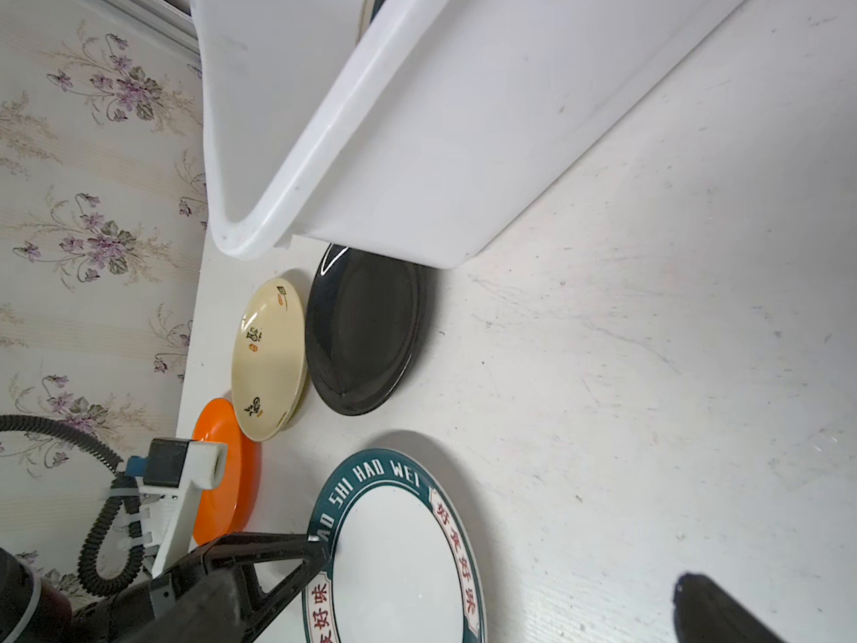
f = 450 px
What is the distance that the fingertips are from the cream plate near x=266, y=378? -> 42.6 cm.
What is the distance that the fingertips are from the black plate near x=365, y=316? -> 28.9 cm.
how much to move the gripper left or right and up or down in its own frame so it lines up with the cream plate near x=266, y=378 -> Left 18.9 cm; down 15.9 cm.
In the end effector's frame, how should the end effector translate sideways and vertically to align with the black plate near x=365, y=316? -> Left 6.6 cm; down 6.2 cm.
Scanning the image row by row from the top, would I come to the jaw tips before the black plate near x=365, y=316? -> No.
